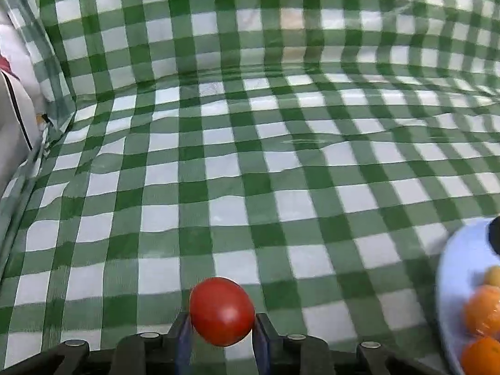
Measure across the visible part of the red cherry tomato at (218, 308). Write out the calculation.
Real span ≈ 3.2 cm
Endpoints: (201, 282), (240, 340)
Apparent span = √((240 − 201)² + (340 − 282)²) = 70 px
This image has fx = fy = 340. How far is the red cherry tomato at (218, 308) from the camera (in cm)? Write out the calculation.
Depth = focal length × real span ÷ apparent span = 340 × 3.2 ÷ 70 = 15.5 cm
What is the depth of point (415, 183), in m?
0.318
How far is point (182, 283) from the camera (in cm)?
26.5
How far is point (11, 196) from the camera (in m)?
0.307
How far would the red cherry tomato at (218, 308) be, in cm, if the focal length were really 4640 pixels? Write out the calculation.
Depth = focal length × real span ÷ apparent span = 4640 × 3.2 ÷ 70 = 212.1 cm
